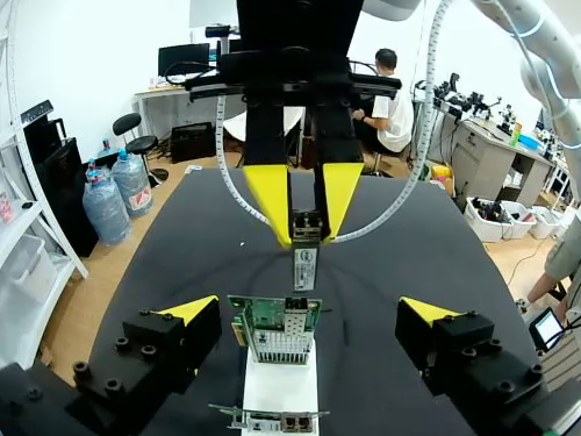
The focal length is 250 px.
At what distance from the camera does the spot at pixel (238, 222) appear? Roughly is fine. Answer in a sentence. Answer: Measured from the camera, the spot at pixel (238, 222) is 17 in away.
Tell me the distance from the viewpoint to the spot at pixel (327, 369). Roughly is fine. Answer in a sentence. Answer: From where the picture was taken, the spot at pixel (327, 369) is about 10 in away.
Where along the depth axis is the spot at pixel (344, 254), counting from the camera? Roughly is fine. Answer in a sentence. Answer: The distance between the lens and the spot at pixel (344, 254) is 15 in.
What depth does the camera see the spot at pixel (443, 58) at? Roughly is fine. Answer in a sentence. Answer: The camera is separated from the spot at pixel (443, 58) by 79 in.
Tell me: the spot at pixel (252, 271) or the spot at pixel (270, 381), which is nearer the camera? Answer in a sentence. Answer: Out of the spot at pixel (252, 271) and the spot at pixel (270, 381), closest to the camera is the spot at pixel (270, 381).
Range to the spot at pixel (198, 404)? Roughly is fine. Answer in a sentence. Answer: The spot at pixel (198, 404) lies at roughly 8 in from the camera.
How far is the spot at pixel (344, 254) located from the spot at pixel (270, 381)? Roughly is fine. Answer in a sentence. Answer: The distance of the spot at pixel (344, 254) from the spot at pixel (270, 381) is about 9 in.
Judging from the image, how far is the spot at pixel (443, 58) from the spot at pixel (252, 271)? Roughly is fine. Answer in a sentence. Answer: The spot at pixel (252, 271) lies at a distance from the spot at pixel (443, 58) of about 125 in.
